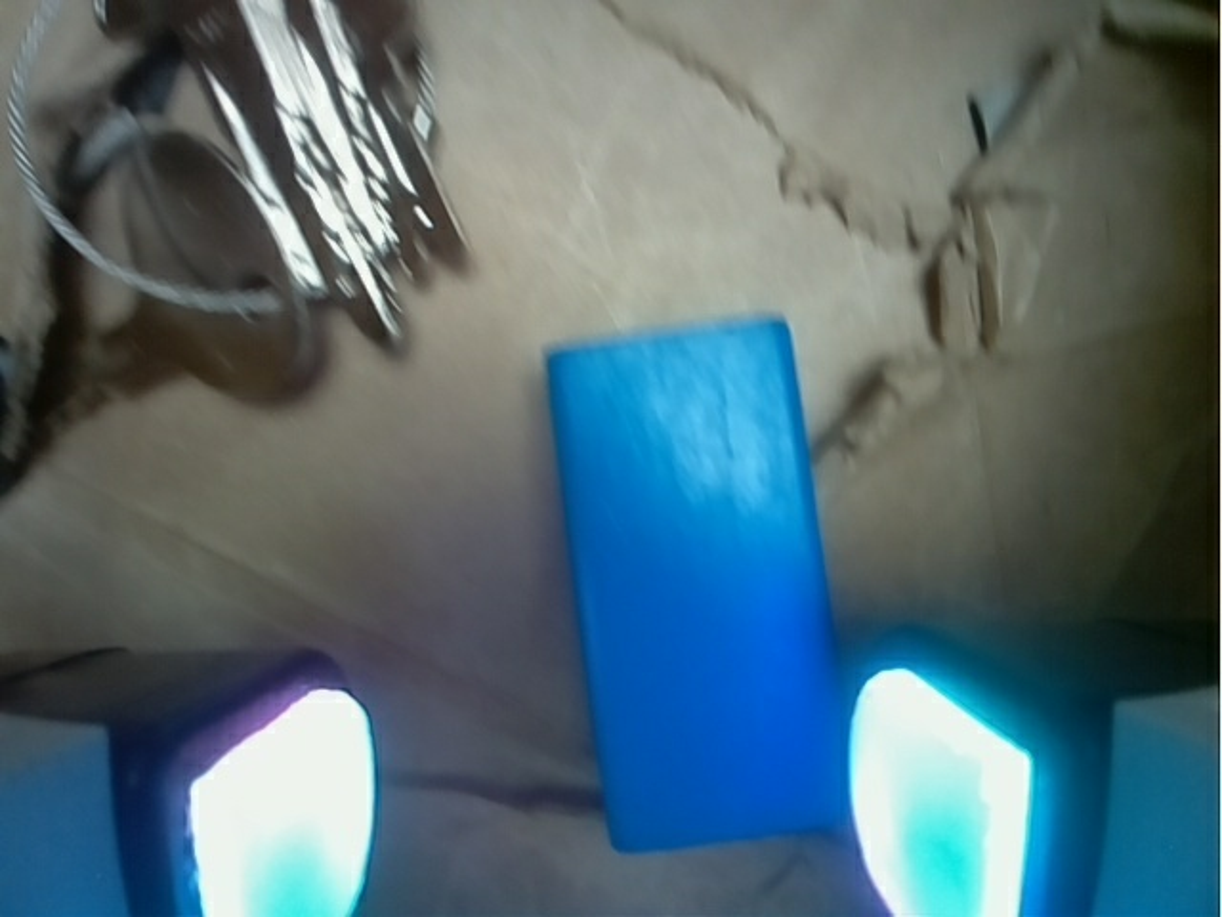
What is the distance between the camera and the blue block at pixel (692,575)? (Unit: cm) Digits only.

7.3

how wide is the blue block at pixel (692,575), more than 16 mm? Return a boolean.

true

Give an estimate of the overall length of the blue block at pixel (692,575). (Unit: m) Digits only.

0.060

